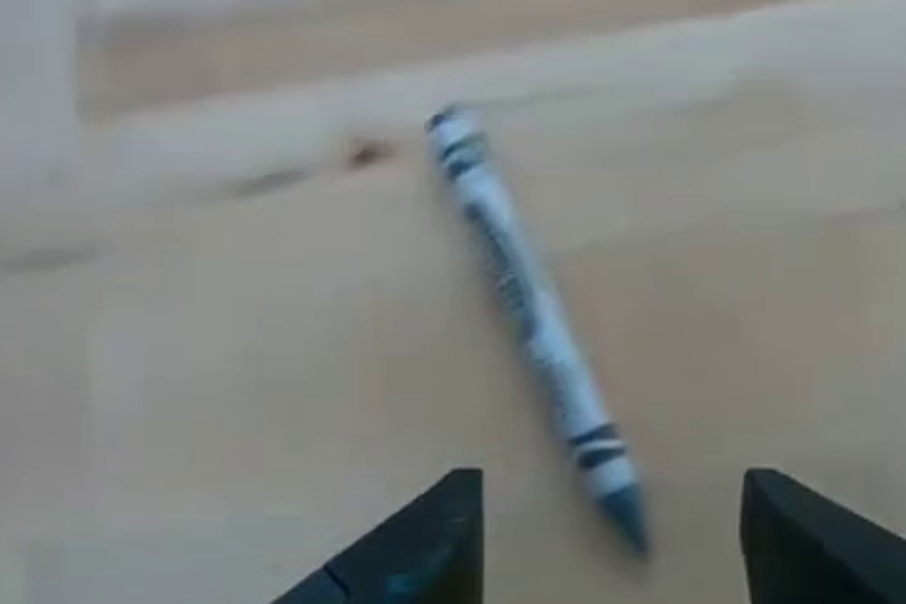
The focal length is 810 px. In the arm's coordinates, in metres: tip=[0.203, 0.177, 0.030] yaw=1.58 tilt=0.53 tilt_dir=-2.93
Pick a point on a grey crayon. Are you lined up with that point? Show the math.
Grey crayon: pixel (530, 298)
Spot straight below the gripper: (630, 510)
Offset right in the picture ≈ -0.019 m
Offset up in the picture ≈ 0.040 m
Picture right, in the arm's axes = (cos(yaw), sin(yaw)) = (cos(1.58), sin(1.58)) = (-0.009, 1.000)
Picture up, in the arm's axes = (-sin(yaw), cos(yaw)) = (-1.000, -0.009)
Move = offset right * picture right + offset up * picture up = -0.019 * (-0.009, 1.000) + 0.040 * (-1.000, -0.009) = (-0.040, -0.019) m
New position = tip + move = (0.203, 0.177) + (-0.040, -0.019) = (0.163, 0.158) m
Length of the move = sqrt((-0.040)^2 + (-0.019)^2) = 0.044 m
Lined up (within 0.02 m)? 0.044 >= 0.02, so no
